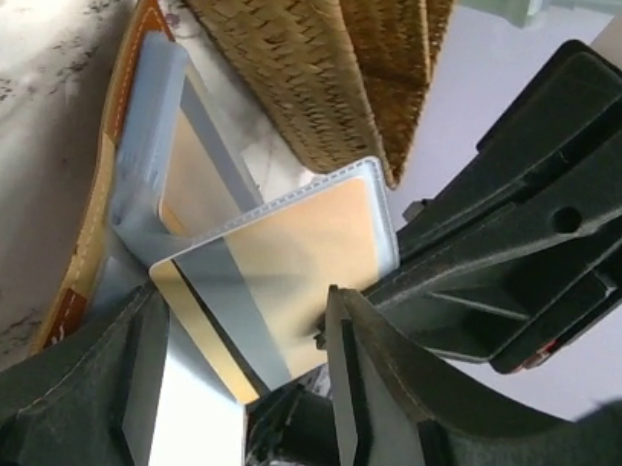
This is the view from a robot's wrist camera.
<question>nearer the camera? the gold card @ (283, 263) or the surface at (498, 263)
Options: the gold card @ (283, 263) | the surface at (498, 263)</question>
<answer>the gold card @ (283, 263)</answer>
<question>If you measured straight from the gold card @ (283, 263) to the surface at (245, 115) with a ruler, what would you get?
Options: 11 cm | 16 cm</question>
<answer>16 cm</answer>
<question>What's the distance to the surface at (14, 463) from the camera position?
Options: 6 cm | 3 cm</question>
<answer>6 cm</answer>
